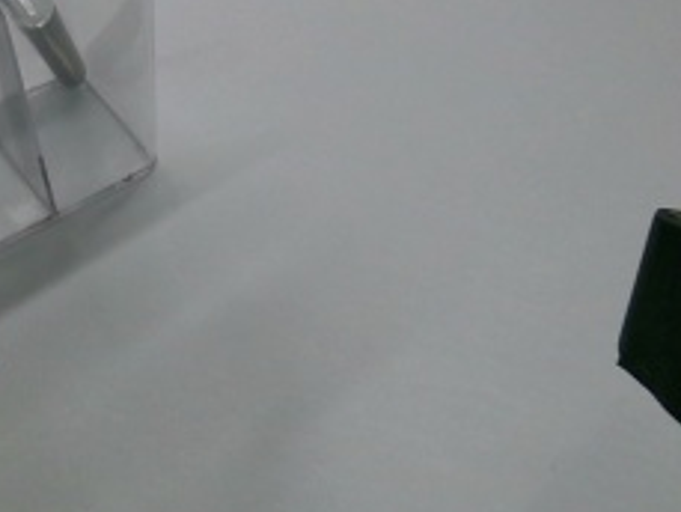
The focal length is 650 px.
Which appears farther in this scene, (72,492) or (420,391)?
(420,391)

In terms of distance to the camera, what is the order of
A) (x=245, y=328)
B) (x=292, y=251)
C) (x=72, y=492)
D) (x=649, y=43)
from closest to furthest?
(x=72, y=492), (x=245, y=328), (x=292, y=251), (x=649, y=43)

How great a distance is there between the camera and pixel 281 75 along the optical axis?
0.266m

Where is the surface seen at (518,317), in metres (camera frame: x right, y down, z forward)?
(0.059, 0.021, 0.225)

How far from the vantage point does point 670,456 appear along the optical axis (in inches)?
8.13

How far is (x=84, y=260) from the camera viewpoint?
0.658ft

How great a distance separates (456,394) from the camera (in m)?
0.203

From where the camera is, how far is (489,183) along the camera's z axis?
10.10 inches

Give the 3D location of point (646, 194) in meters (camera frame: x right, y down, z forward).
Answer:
(0.118, -0.023, 0.268)

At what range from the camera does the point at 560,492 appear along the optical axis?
0.193 meters

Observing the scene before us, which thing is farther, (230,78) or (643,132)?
(643,132)

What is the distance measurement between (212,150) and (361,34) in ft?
0.315

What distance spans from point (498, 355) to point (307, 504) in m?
0.080

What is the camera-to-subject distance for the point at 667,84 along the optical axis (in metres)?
0.309

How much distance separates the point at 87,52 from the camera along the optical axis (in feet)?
0.545

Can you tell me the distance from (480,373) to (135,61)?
0.142 meters

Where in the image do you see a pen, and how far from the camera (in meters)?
(28, 4), 0.142 meters

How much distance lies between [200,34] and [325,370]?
0.157 meters
